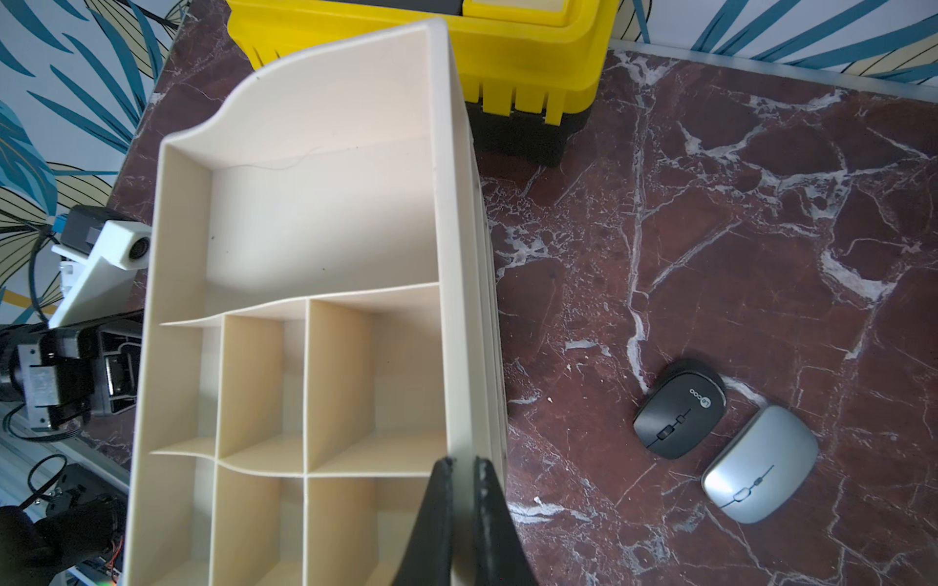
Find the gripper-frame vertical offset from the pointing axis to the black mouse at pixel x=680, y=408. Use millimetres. down 155 mm
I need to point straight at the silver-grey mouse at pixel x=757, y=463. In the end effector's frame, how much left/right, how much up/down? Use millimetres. right 280 mm, then down 190 mm
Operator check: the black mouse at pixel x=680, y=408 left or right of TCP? right
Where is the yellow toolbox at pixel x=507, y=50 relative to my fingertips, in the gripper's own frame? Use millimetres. right 33 mm, then up 127 mm, then forward 237 mm
